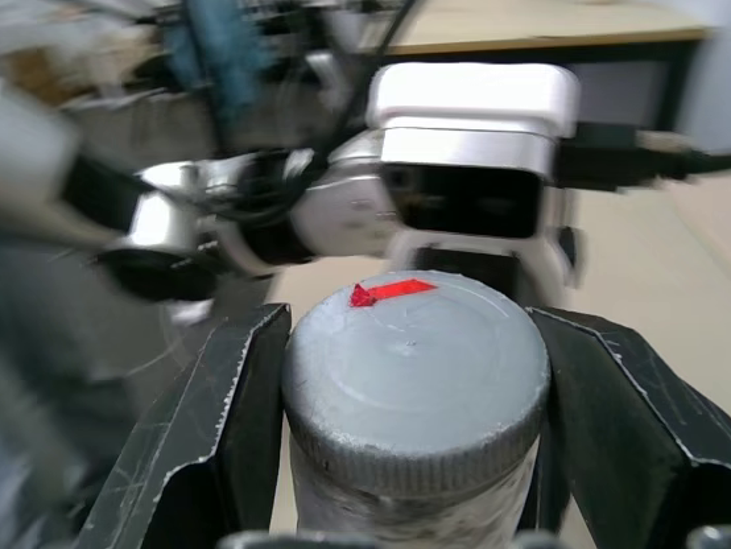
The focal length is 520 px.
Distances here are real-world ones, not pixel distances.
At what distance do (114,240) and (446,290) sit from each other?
0.26 metres

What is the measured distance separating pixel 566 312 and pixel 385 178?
67 mm

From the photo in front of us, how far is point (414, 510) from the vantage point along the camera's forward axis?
0.08 metres

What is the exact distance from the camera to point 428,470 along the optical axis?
73 millimetres

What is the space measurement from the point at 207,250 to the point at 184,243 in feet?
0.05

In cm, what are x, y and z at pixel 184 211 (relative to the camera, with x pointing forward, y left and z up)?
(31.5, 10.9, 3.8)

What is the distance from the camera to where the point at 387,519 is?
0.260ft

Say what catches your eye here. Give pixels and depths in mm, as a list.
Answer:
- grey lid [413, 366]: 87 mm

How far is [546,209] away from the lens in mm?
135

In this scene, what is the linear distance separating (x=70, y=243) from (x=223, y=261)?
0.280 feet

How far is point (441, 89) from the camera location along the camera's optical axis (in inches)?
5.25

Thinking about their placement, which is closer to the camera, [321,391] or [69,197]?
[321,391]

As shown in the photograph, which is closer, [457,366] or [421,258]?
[457,366]

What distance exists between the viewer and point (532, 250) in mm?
149

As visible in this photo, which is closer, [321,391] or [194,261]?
[321,391]

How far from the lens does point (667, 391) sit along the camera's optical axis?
0.07m

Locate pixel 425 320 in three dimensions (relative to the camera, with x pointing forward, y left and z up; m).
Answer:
(0.095, -0.011, -0.008)

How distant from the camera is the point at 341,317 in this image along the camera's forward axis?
0.313 feet
